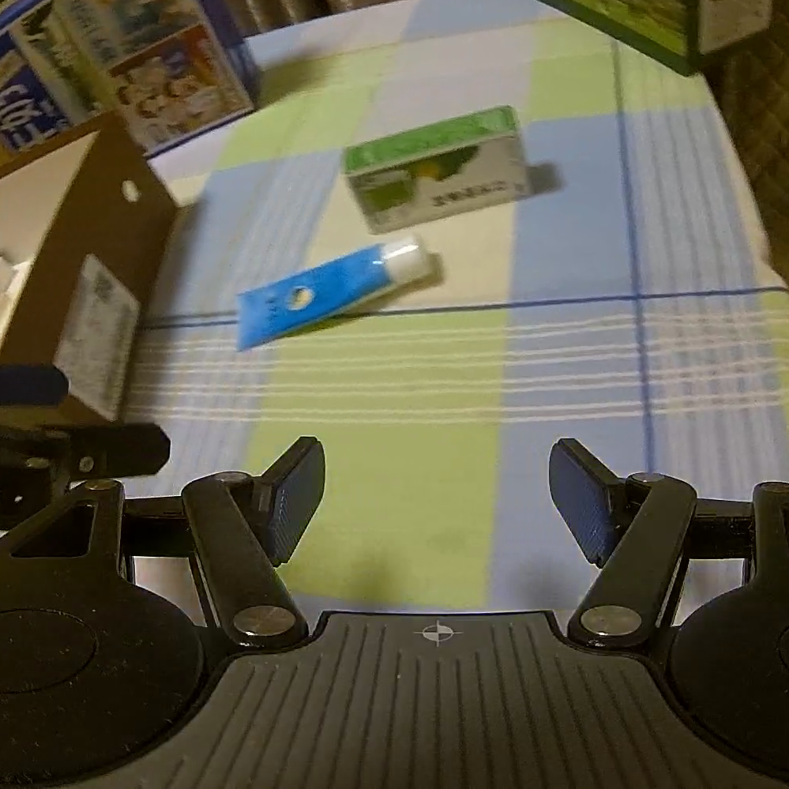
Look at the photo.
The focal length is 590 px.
Side to side, the width of the small green box at pixel (467, 163) is about 6 centimeters.
The brown box at pixel (80, 205) lies at roughly 36 centimeters from the camera.
From where the picture was taken, the small green box at pixel (467, 163) is about 37 centimeters away.
